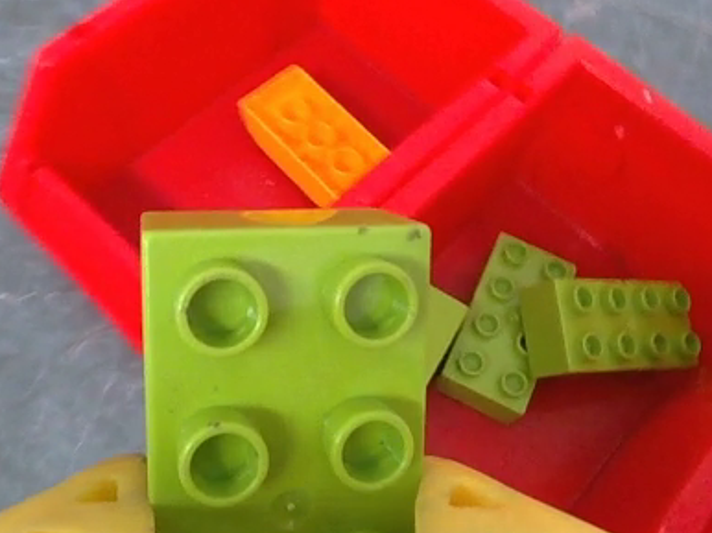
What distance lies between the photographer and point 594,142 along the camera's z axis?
268 millimetres

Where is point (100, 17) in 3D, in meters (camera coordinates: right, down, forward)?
(-0.088, -0.086, 0.238)

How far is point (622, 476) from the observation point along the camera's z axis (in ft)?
0.826

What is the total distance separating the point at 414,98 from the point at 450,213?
8.6 cm

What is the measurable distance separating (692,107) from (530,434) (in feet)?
0.593

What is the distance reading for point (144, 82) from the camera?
26.6 cm

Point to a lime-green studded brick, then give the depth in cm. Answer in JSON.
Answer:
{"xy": [281, 347], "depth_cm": 7.7}

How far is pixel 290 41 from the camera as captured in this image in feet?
1.062

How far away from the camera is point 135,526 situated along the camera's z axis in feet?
0.239

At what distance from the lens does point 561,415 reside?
0.910 ft

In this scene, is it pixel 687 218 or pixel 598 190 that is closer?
pixel 687 218

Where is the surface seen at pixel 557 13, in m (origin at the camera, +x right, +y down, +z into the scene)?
(0.100, -0.127, 0.363)

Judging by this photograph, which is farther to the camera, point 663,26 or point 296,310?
point 663,26

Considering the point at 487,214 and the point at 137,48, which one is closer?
the point at 137,48

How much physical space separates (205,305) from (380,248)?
0.020 m

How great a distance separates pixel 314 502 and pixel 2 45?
32.3 centimetres

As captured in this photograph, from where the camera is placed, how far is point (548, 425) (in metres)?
0.276

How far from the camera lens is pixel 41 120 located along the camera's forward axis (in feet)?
0.794
